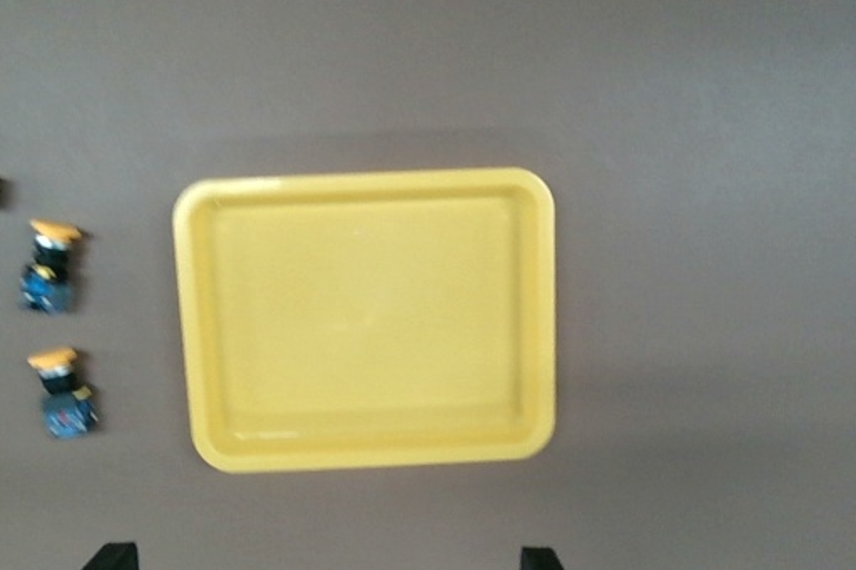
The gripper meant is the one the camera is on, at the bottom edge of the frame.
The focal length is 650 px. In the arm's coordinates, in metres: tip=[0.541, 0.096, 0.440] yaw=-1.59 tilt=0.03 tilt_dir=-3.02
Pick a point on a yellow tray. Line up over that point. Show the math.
Yellow tray: at (366, 315)
Where the gripper would land: (362, 321)
Gap right in the image ≈ 0.005 m
Gap up in the image ≈ 0.006 m
Image right, in the arm's axes = (cos(yaw), sin(yaw)) = (cos(-1.59), sin(-1.59)) = (-0.019, -1.000)
Image up, in the arm's axes = (-sin(yaw), cos(yaw)) = (1.000, -0.019)
Move = gap right × image right + gap up × image up = 0.005 × (-0.019, -1.000) + 0.006 × (1.000, -0.019) = (0.006, -0.005) m
Target = tip + move = (0.541, 0.096) + (0.006, -0.005) = (0.547, 0.091) m
Length of the move = √(0.006² + (-0.005)²) = 0.008 m
Lined up before the move (within 0.02 m)? 0.008 < 0.02, so yes
